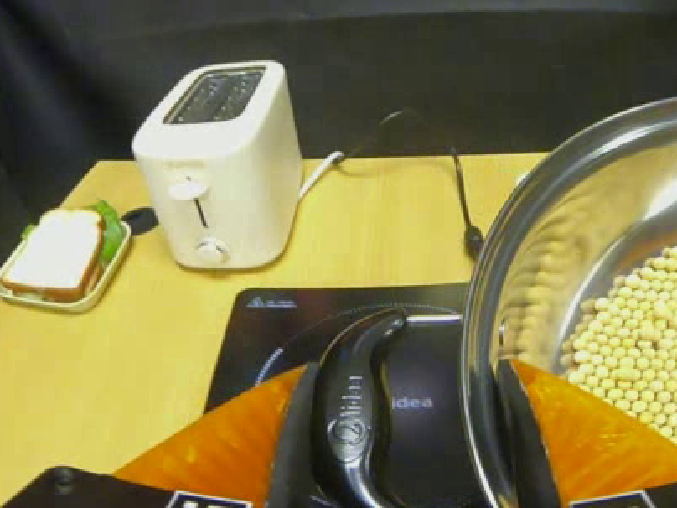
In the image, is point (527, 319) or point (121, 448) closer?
point (527, 319)

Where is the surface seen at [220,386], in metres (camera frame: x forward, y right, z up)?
(0.380, -0.088, -0.113)

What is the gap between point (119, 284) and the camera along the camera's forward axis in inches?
20.84

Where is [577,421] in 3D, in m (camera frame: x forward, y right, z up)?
(0.107, 0.050, -0.045)

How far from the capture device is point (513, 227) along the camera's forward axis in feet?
0.541

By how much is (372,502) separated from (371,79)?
67.9cm

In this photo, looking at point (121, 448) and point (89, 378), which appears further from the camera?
point (89, 378)

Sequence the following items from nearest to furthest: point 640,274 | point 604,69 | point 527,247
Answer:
point 527,247
point 640,274
point 604,69

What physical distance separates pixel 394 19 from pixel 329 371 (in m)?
0.632

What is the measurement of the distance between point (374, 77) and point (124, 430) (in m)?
0.583

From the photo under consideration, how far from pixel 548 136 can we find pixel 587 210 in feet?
1.944

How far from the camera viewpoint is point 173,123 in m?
0.478

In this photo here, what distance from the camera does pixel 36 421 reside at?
0.391m

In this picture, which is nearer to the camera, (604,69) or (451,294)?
(451,294)

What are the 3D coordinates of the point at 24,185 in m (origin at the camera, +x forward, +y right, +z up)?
(0.795, -0.539, 0.097)

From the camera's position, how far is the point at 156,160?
450 mm

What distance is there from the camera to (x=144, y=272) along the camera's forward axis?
0.543 metres

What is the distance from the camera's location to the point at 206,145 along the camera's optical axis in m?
0.443

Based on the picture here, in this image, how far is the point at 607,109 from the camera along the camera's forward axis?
2.216 feet

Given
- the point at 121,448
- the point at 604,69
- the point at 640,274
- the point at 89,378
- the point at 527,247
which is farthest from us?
the point at 604,69

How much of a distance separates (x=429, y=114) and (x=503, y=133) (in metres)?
0.113

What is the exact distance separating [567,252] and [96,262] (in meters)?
0.472

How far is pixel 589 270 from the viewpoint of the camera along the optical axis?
0.202 meters
